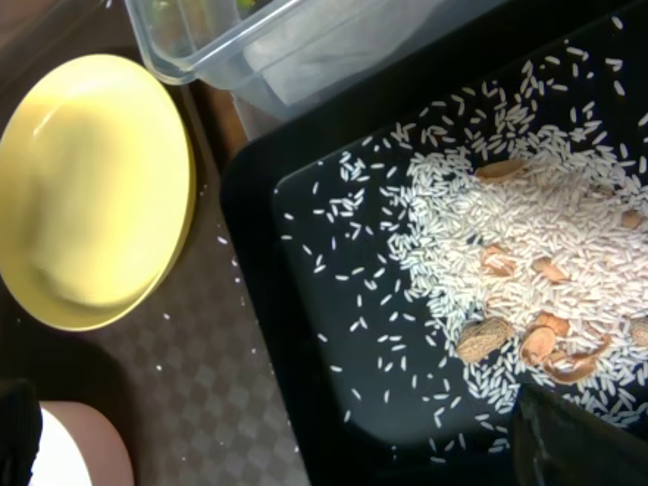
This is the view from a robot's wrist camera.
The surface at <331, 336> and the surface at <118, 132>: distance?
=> Approximately 19.6 centimeters.
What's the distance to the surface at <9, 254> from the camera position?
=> Somewhere near 32.4 centimeters.
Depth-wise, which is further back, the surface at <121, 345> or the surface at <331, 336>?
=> The surface at <121, 345> is the more distant one.
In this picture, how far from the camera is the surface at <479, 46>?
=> Somewhere near 21.7 centimeters.
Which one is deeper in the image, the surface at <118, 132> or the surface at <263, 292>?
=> The surface at <118, 132>, it's more distant.
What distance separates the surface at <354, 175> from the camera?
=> 25.5 centimeters from the camera.
